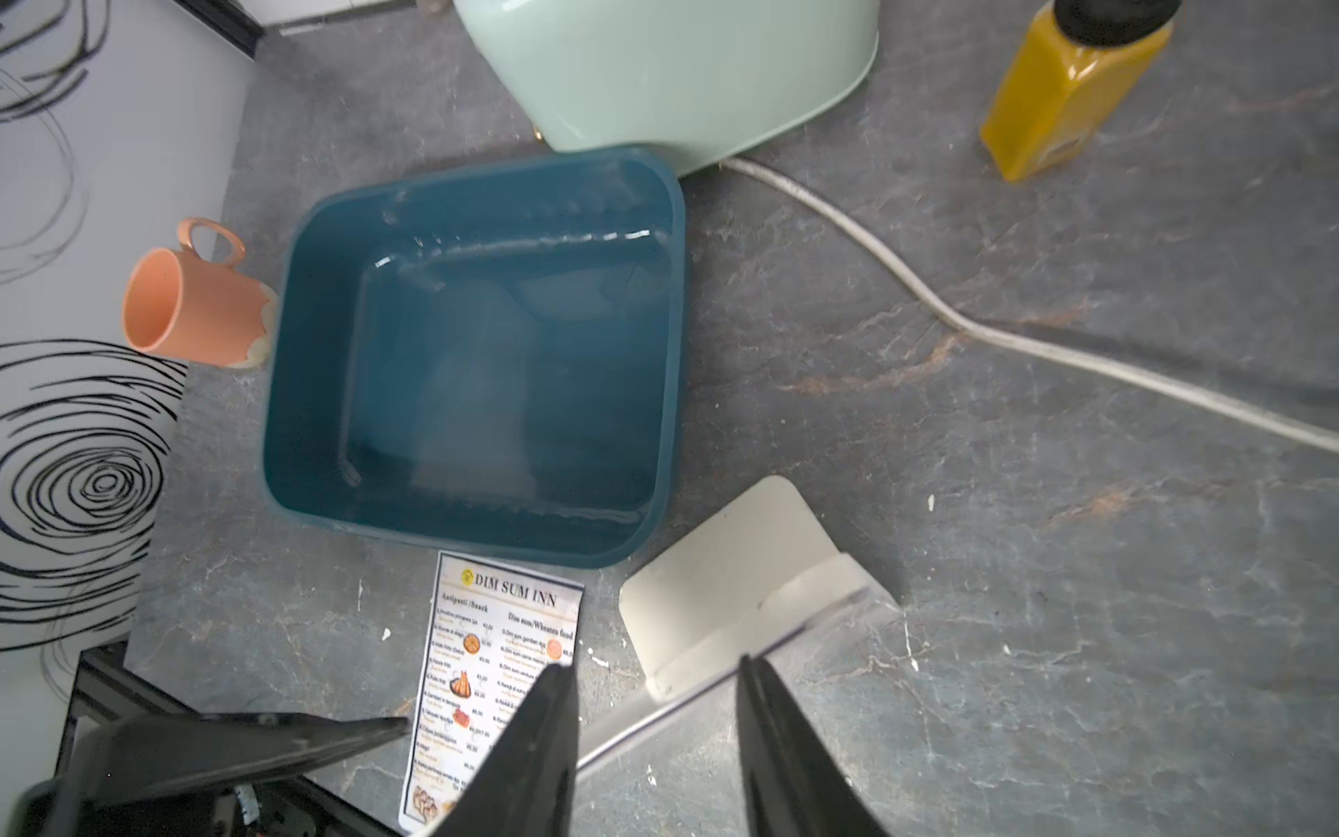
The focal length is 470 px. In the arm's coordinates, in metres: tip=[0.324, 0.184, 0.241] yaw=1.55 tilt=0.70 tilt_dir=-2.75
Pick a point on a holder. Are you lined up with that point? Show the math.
Holder: pixel (732, 586)
Going straight down, the gripper lands at: (686, 653)
Gap right in the image ≈ -0.025 m (measured parallel to the ground, though from here the point appears right of the landing spot)
Gap up in the image ≈ -0.017 m (measured parallel to the ground, though from here the point appears above the landing spot)
Image right, in the arm's axes = (cos(yaw), sin(yaw)) = (cos(1.55), sin(1.55)) = (0.021, 1.000)
Image up, in the arm's axes = (-sin(yaw), cos(yaw)) = (-1.000, 0.021)
Move = gap right × image right + gap up × image up = -0.025 × (0.021, 1.000) + (-0.017) × (-1.000, 0.021) = (0.016, -0.025) m
Target = tip + move = (0.324, 0.184) + (0.016, -0.025) = (0.340, 0.159) m
Distance to move = √(0.016² + (-0.025)²) = 0.030 m
Lined up (within 0.02 m)? 0.030 ≥ 0.02, so no
